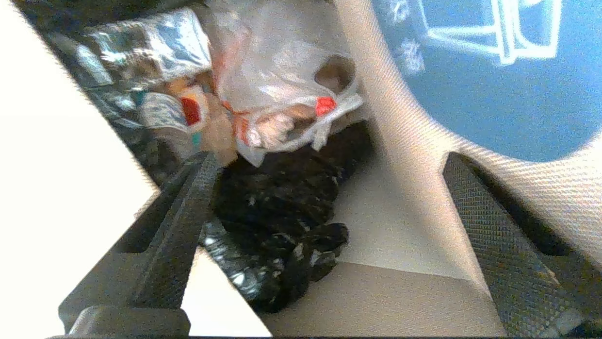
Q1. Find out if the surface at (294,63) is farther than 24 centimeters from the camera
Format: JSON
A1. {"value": true}

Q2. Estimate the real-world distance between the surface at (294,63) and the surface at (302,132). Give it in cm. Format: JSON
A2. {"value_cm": 10.4}

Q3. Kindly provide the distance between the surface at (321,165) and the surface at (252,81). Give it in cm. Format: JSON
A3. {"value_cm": 15.9}

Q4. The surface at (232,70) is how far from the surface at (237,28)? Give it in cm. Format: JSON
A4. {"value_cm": 5.8}

